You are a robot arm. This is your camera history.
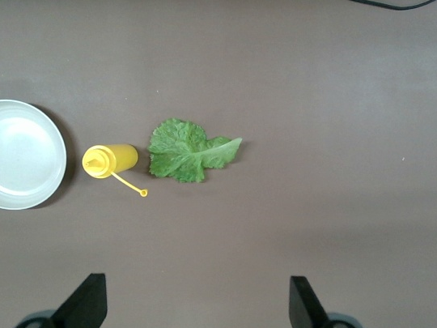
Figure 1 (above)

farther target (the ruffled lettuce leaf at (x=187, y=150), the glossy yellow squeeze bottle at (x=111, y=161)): the ruffled lettuce leaf
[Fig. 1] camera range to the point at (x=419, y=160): 590 mm
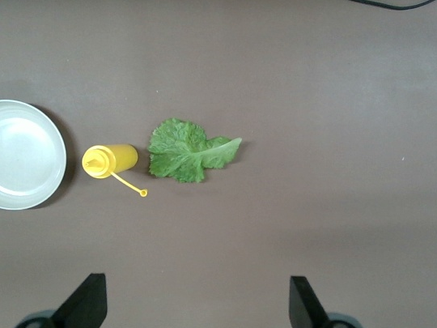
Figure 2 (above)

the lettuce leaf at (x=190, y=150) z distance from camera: 565 mm
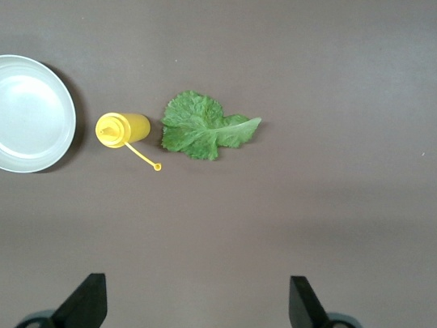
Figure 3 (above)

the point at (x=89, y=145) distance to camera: 568 mm
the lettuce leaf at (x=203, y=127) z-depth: 539 mm
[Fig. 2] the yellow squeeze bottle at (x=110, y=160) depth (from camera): 445 mm
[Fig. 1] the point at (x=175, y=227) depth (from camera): 601 mm
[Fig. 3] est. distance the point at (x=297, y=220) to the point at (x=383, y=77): 300 mm
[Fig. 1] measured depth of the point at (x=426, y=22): 567 mm
